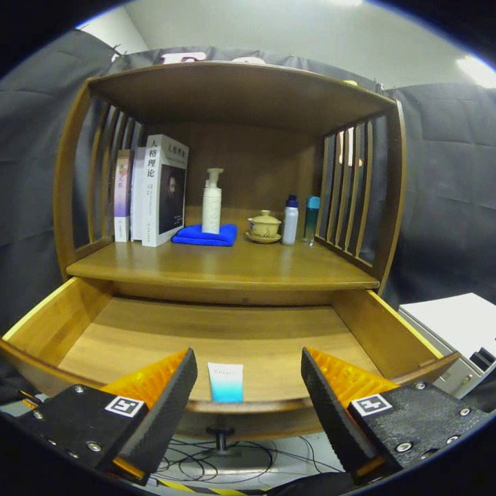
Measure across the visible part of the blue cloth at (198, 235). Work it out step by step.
True size ≈ 14.1 cm
Opposite edges: (175, 235), (236, 235)
Apparent size = 236 − 175 = 61 px
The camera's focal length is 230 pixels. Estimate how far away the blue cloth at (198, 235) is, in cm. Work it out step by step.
Distance = focal length × true size ÷ apparent size = 230 × 14.1 ÷ 61 = 53.2 cm
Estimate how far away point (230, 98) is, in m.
0.359
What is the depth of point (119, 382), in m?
0.087
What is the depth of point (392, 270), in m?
1.146
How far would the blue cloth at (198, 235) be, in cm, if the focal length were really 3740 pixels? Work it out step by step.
Distance = focal length × true size ÷ apparent size = 3740 × 14.1 ÷ 61 = 864.5 cm
